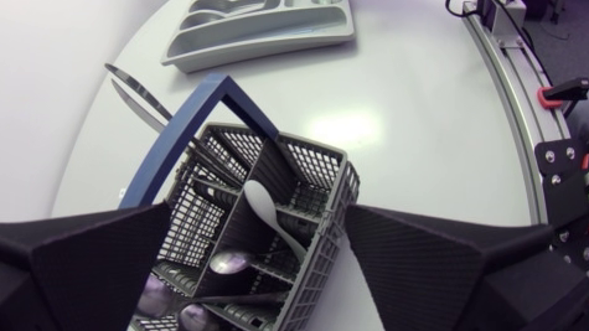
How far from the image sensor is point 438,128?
328mm

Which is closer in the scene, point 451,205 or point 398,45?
point 451,205

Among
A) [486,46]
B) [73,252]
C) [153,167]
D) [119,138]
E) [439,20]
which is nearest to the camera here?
[73,252]

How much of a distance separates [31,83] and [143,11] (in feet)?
1.718

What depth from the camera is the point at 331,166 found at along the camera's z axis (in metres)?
0.255

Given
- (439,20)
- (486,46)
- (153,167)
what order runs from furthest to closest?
1. (439,20)
2. (486,46)
3. (153,167)

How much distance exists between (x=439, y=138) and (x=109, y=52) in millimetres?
875

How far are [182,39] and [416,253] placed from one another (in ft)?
1.902

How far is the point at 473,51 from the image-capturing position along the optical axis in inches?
14.00

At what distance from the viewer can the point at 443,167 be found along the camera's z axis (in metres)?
0.307

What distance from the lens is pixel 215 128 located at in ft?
0.893

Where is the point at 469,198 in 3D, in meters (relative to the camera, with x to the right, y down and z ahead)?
(0.206, 0.043, 0.282)

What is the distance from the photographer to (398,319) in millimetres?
71

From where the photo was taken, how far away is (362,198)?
322 millimetres

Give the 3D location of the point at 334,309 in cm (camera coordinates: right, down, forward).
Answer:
(4.7, 15.7, 27.7)

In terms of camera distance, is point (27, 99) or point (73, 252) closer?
point (73, 252)

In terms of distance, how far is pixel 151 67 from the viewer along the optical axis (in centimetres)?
57.1

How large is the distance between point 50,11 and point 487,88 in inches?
37.96

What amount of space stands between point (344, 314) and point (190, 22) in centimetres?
60.8

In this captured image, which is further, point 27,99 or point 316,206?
point 27,99

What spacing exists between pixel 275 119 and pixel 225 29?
0.237m

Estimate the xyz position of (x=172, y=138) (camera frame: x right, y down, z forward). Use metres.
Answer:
(-0.068, -0.015, 0.146)

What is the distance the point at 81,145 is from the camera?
1.755 feet
